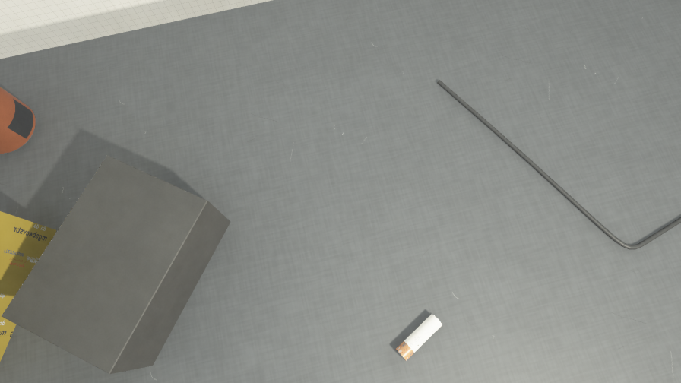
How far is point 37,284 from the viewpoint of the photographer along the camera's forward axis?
0.371 m

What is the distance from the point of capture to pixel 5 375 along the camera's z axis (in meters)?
0.428

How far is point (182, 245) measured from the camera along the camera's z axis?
0.382 metres

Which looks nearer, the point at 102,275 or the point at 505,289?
the point at 102,275

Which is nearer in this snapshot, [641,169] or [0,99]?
[0,99]

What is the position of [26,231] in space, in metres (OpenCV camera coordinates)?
(-0.309, 0.039, 0.430)

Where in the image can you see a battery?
(419, 337)

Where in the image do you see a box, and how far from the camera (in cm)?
(119,269), 37.4 cm

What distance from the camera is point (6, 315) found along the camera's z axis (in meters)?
0.364

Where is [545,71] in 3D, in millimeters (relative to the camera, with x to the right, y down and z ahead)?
(246, -145, 523)

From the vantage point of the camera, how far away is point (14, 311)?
14.37 inches

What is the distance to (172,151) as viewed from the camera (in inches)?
19.57

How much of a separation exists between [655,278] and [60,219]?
2.076 feet

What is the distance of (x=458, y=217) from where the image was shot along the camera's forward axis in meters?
0.470

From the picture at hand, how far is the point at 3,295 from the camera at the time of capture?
1.370 feet

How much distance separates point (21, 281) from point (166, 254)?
0.182 m

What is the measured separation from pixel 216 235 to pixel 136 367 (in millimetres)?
138

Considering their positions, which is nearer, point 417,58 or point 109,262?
point 109,262

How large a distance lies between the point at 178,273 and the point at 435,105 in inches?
13.08
